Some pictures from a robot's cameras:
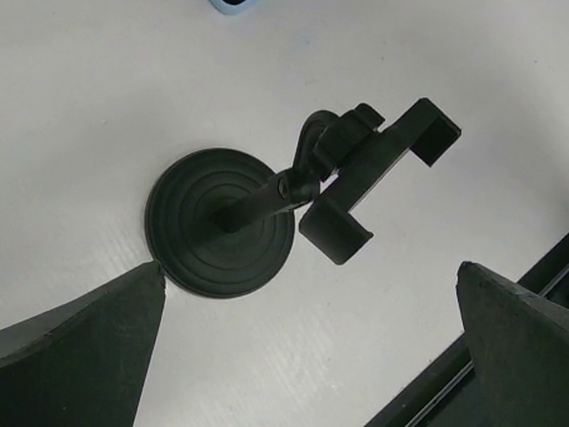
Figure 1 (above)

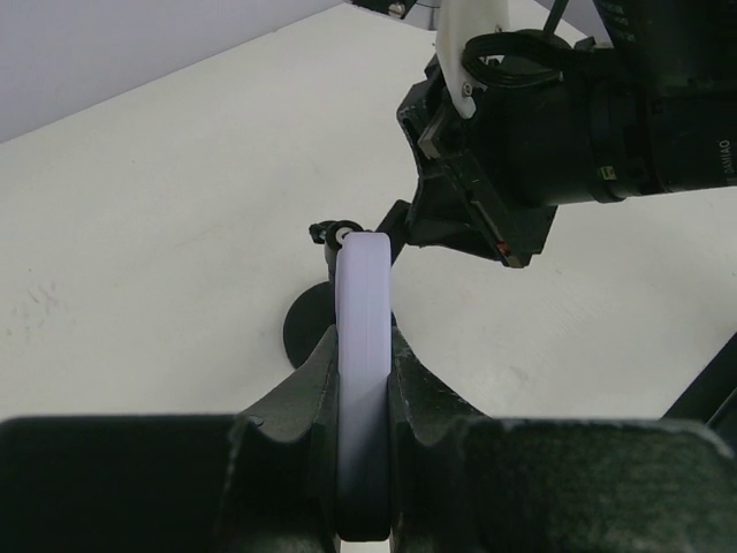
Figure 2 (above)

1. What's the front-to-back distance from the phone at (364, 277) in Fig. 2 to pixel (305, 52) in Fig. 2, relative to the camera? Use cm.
~53 cm
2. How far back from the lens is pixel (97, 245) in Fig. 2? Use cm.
~48 cm
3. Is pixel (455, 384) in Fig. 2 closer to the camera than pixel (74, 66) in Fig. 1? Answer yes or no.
no
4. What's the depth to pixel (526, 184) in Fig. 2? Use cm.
~19 cm
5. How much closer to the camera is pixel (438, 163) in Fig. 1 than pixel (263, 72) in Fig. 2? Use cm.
15 cm
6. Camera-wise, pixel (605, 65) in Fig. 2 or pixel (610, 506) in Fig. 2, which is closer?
pixel (610, 506) in Fig. 2
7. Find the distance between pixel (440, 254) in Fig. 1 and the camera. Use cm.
~45 cm
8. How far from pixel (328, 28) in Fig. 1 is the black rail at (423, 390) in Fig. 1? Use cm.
~33 cm
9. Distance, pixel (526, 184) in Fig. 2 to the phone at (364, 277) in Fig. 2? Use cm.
~12 cm
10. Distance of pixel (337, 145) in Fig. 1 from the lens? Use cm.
~19 cm
